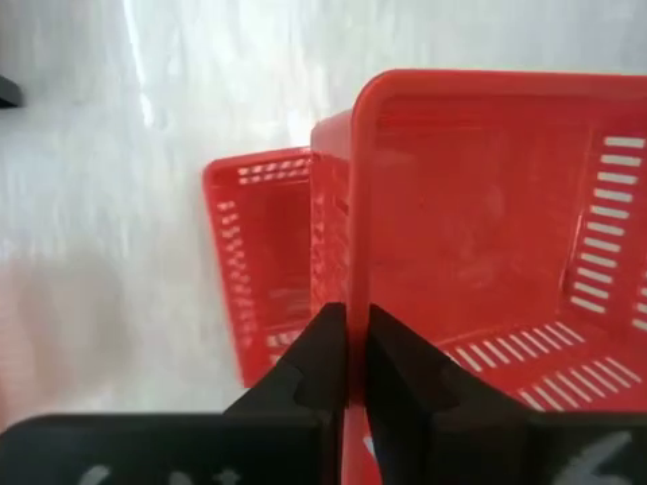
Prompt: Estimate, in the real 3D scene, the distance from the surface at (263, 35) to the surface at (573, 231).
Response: 194 mm.

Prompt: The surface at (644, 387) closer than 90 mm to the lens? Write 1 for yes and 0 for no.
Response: 0

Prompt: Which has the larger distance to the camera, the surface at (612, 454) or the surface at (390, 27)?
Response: The surface at (390, 27).

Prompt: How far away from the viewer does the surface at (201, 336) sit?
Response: 263 mm.

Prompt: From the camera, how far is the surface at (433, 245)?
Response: 180 mm.

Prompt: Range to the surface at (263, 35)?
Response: 251 mm.

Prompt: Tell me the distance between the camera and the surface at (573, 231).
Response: 200 mm.

